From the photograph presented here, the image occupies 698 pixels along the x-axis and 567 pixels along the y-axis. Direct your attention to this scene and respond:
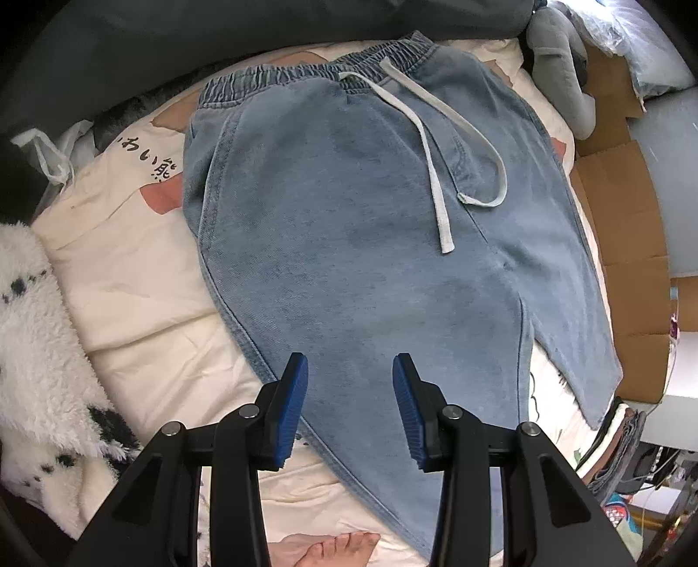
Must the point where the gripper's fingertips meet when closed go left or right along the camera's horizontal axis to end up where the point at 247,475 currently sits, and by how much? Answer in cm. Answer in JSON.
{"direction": "left", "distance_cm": 2.4}

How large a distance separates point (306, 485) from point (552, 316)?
0.41m

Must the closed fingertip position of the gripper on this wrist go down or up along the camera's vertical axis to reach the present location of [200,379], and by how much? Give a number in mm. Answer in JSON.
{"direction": "down", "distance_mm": 41}

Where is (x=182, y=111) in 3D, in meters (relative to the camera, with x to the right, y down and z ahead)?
(-0.171, -0.184, 0.189)

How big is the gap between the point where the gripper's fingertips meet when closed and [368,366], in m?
0.09

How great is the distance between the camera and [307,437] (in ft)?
0.68

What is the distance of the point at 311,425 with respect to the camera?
0.21 meters

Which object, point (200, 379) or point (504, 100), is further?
point (504, 100)

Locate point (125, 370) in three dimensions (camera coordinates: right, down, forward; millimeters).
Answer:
(-194, 69, 166)

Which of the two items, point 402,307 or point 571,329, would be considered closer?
point 402,307

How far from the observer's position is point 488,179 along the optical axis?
0.815 ft

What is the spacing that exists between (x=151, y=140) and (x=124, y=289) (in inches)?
5.77

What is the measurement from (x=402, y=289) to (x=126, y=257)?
243 mm

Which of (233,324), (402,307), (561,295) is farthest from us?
(561,295)

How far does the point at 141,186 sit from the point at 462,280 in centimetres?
31.9

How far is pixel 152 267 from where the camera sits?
0.585 feet

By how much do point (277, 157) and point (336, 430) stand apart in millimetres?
231

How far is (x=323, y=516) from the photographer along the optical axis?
21.5 centimetres

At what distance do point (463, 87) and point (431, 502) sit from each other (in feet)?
1.73

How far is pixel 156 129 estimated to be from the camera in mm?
180

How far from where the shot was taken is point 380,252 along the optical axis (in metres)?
0.22

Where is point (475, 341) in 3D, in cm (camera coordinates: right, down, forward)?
(13.7, 5.4, 26.5)

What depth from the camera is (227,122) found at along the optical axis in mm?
145

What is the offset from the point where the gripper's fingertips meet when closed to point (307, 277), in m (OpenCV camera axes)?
(-0.031, -0.045, 0.073)

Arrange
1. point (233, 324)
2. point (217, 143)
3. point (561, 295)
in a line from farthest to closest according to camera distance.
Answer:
point (561, 295)
point (233, 324)
point (217, 143)

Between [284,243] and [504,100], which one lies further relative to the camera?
[504,100]

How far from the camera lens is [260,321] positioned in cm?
19.5
